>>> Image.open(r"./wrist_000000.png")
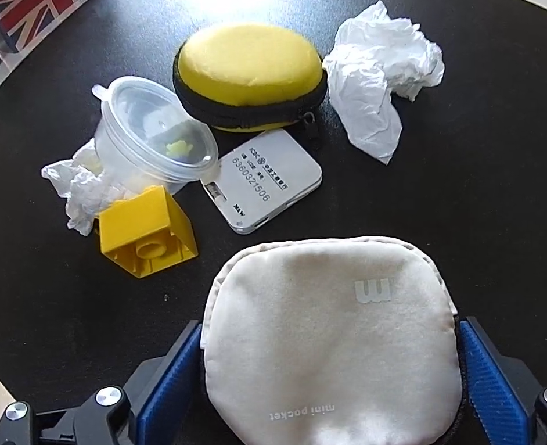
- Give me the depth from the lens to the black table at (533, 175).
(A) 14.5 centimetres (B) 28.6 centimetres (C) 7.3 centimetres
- (A)
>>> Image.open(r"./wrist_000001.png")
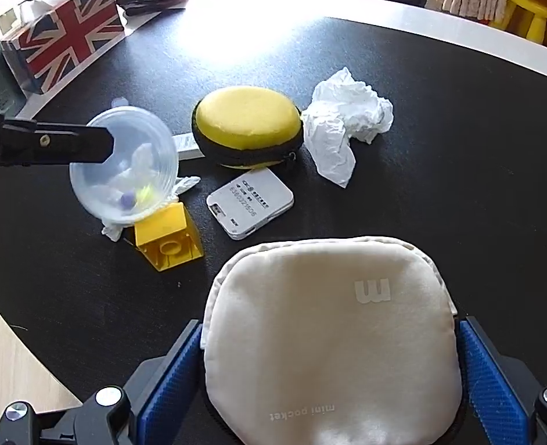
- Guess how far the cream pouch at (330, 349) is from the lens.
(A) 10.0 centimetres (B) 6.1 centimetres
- (A)
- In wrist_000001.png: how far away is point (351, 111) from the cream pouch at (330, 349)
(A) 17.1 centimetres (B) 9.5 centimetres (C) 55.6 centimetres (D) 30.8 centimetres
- (A)
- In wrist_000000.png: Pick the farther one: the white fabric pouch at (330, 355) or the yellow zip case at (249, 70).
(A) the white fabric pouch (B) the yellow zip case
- (B)
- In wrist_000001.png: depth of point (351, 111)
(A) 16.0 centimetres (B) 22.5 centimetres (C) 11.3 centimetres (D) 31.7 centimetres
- (B)
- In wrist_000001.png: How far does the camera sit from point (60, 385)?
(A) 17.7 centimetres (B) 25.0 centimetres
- (A)
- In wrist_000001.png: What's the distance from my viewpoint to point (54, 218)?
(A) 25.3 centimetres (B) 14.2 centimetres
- (A)
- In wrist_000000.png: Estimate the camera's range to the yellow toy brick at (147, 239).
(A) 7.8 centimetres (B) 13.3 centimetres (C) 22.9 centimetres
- (B)
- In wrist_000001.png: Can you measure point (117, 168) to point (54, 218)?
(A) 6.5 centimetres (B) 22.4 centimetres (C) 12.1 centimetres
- (C)
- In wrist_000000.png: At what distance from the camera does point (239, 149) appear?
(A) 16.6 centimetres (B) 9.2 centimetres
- (A)
